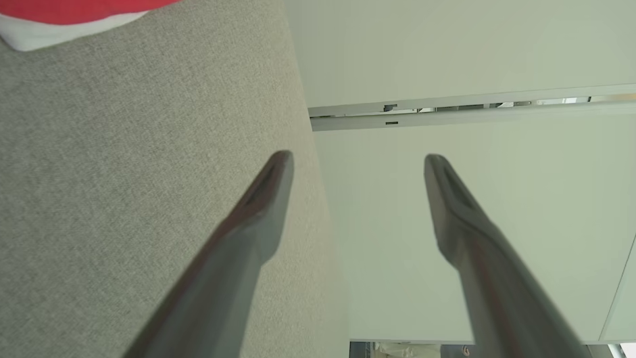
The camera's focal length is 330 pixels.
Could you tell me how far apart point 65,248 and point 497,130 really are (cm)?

That's roughly 94 cm.

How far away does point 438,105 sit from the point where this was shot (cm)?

Estimated at 85 cm.

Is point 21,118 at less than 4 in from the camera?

No

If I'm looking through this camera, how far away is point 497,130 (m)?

That's 0.86 m.

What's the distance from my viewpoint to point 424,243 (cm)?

About 114 cm.

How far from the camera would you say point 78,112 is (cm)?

About 16 cm.

